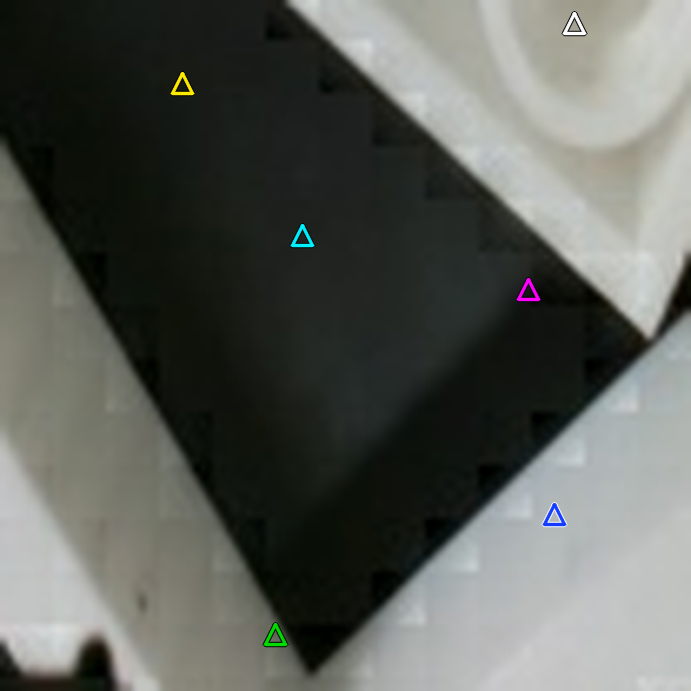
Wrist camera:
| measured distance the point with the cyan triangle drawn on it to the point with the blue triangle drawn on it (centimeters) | 5 |
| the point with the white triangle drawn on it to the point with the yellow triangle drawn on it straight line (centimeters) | 7 |
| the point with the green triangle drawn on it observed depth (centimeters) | 22 |
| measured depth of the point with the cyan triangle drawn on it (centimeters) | 20 |
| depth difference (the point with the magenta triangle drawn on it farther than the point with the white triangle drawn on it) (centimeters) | 3 |
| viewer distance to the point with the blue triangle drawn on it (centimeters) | 19 |
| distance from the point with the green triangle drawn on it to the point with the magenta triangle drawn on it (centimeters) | 7 |
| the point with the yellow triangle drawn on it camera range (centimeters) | 19 |
